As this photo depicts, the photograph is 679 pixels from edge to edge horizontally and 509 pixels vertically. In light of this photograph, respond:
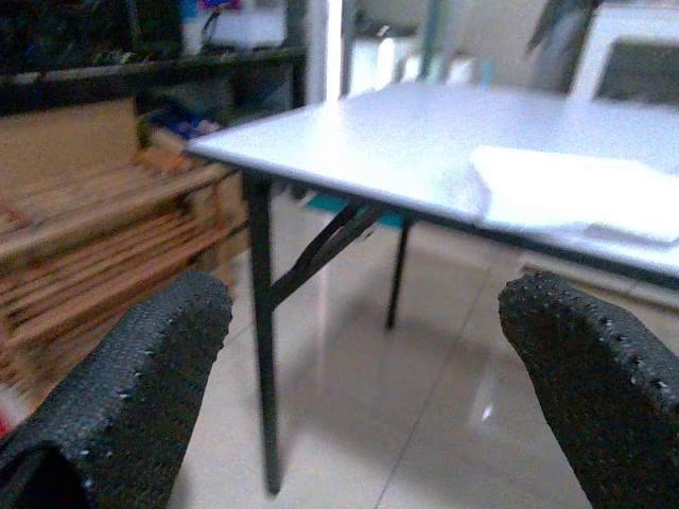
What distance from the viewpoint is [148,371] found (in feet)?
0.215

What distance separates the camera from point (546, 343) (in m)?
0.088

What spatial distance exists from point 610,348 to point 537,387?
0.089 ft

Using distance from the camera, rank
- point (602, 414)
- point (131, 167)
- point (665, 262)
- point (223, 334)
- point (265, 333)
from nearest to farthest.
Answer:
point (602, 414) < point (223, 334) < point (665, 262) < point (265, 333) < point (131, 167)

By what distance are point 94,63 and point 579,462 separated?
4.071ft

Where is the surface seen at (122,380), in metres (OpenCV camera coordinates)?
(-0.031, 0.019, 0.062)

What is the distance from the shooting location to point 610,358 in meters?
0.069

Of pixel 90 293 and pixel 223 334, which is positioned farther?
pixel 90 293

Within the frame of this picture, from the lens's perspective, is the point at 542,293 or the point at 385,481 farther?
the point at 385,481

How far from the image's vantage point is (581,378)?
0.076 meters

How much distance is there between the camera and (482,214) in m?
0.343

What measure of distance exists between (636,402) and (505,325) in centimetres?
4.2

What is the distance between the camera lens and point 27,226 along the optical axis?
2.680 ft

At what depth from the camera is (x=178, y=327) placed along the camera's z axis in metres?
0.077

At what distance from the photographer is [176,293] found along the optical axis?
0.087 metres

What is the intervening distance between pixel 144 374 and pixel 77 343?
1.107 m

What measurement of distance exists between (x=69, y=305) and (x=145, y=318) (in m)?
0.970

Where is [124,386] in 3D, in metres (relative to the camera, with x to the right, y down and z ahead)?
(-0.031, 0.019, 0.062)

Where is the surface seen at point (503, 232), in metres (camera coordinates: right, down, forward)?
(0.133, -0.015, 0.347)

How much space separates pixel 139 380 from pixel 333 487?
91.1cm

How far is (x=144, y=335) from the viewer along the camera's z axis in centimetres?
7.0

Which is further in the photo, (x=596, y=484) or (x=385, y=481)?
(x=385, y=481)

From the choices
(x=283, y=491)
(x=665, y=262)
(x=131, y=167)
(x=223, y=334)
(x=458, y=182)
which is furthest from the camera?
(x=131, y=167)
